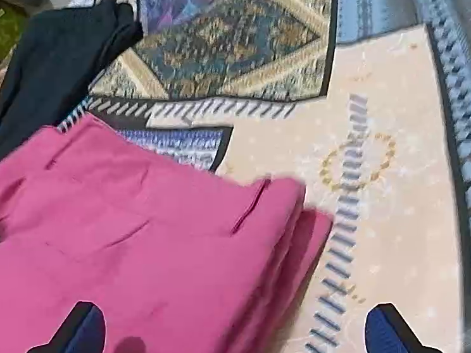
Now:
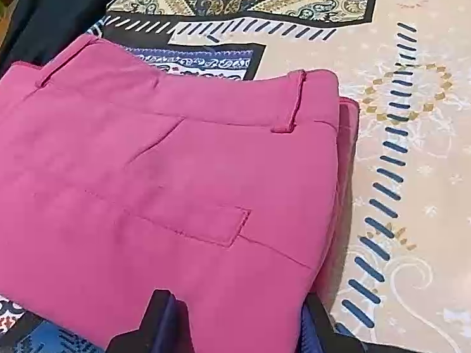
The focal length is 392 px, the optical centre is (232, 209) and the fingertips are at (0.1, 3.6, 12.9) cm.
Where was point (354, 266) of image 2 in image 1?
[314, 319]
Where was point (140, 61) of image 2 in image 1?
[128, 147]
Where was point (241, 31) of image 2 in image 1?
[211, 112]
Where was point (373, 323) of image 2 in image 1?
out of view
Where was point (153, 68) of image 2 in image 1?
[140, 155]
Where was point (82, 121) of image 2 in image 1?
[77, 212]
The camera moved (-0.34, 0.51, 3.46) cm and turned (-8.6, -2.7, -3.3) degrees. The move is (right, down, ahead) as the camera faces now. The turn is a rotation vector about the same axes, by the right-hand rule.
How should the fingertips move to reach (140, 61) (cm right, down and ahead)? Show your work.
Same point in image 1: (128, 147)
Lens distortion: too large to triangulate
Depth by eye ≈ 22.5 cm
Right of the camera ≈ -5.7 cm
Down from the camera ≈ -9.2 cm
From the fingertips = (right, down, depth) - fingertips = (-5.7, -9.2, 22.5) - (0.1, 3.6, 12.9) = (-5.8, -12.8, 9.6) cm
Would the fingertips close on that exact spot? no
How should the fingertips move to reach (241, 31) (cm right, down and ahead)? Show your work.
Same point in image 1: (211, 112)
Lens distortion: too large to triangulate
Depth by eye ≈ 27.7 cm
Right of the camera ≈ 0.7 cm
Down from the camera ≈ -13.6 cm
From the fingertips = (right, down, depth) - fingertips = (0.7, -13.6, 27.7) - (0.1, 3.6, 12.9) = (0.6, -17.2, 14.8) cm
Would the fingertips close on that exact spot? no
